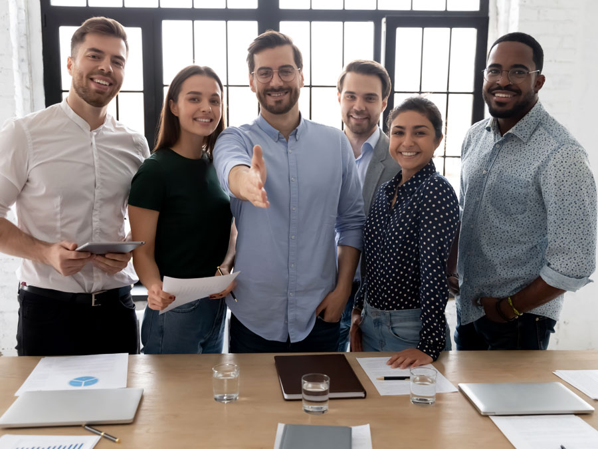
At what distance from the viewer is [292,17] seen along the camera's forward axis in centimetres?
388

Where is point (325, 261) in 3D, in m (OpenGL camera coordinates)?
(0.10, -0.14, -1.94)

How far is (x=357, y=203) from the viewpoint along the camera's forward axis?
2072mm

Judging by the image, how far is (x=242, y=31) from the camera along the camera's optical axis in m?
3.89

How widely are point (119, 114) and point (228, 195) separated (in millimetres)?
2389

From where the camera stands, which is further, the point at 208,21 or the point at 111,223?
the point at 208,21

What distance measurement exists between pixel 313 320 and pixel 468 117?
283 cm

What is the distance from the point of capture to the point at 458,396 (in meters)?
1.42

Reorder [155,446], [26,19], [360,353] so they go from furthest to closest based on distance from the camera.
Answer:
[26,19] → [360,353] → [155,446]

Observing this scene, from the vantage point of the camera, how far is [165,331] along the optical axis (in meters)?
1.89

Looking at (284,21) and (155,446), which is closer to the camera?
(155,446)

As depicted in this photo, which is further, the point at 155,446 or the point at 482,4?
the point at 482,4

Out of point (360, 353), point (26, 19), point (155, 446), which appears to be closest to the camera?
point (155, 446)

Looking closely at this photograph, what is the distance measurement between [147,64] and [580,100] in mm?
3195

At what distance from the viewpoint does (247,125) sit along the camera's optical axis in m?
2.01

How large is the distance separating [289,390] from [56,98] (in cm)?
329

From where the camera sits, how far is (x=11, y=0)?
3.45 m

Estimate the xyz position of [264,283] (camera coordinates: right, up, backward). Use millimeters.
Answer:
(-128, -219, -1889)

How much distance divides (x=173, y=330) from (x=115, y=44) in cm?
116

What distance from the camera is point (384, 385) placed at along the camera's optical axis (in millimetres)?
1473

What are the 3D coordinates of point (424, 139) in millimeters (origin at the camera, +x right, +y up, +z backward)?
(451, 304, -1804)

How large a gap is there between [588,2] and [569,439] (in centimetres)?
342

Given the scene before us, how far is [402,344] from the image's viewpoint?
1.75 metres
